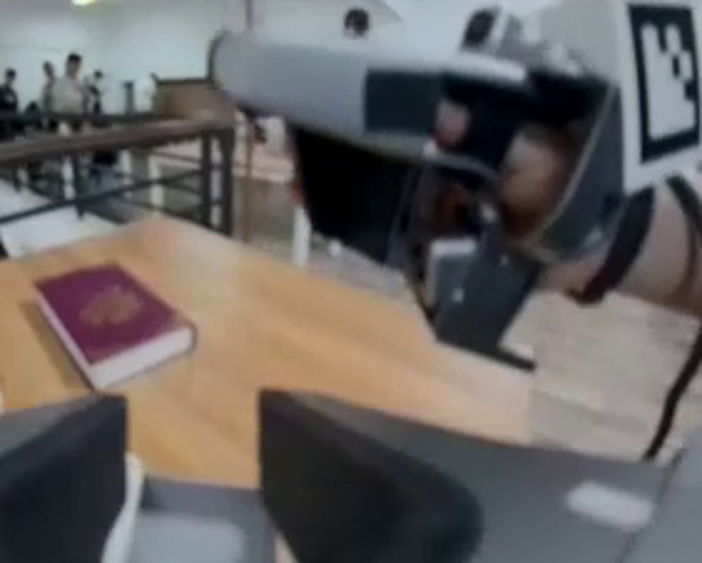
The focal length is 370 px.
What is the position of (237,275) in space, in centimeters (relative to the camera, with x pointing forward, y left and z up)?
(75.2, 22.5, 0.9)

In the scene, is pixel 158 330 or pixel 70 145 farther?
pixel 70 145

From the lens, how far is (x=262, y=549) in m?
0.31

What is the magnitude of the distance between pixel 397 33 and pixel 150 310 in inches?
179.19

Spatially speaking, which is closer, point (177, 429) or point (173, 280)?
point (177, 429)

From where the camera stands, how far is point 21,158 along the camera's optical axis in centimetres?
73.7

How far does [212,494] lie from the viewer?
305mm

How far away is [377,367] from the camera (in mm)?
594

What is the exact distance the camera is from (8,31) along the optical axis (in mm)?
3185

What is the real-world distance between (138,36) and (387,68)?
20.697 feet

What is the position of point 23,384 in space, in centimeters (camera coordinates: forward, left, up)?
(37.1, 41.0, -16.3)

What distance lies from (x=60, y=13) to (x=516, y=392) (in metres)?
7.28

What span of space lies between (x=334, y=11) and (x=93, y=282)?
493.8cm

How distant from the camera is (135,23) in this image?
4.20m

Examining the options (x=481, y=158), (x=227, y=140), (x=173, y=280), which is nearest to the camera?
(x=481, y=158)

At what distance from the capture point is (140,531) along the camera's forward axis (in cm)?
28.3

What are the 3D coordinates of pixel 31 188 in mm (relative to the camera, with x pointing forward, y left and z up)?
(2471, 2819, 785)

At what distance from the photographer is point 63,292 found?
19.14 inches

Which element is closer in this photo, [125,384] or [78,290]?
[125,384]

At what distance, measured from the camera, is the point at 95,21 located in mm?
4572

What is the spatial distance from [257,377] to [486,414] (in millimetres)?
317

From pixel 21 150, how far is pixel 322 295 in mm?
937

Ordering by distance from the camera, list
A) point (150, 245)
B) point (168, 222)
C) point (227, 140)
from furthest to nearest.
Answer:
point (227, 140), point (168, 222), point (150, 245)
